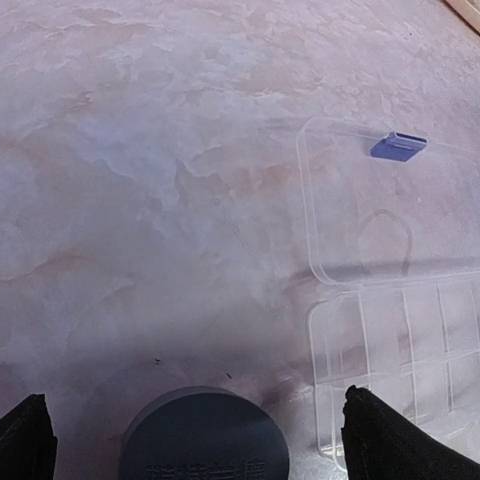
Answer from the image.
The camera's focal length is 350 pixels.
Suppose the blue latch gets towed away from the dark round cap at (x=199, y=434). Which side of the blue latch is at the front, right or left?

right

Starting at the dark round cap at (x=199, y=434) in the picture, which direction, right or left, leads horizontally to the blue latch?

right

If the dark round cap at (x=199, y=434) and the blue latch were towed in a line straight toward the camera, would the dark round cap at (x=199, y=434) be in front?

yes

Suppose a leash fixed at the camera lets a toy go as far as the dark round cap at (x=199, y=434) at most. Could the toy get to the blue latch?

no

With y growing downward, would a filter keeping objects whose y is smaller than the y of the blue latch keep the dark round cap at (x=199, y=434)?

no

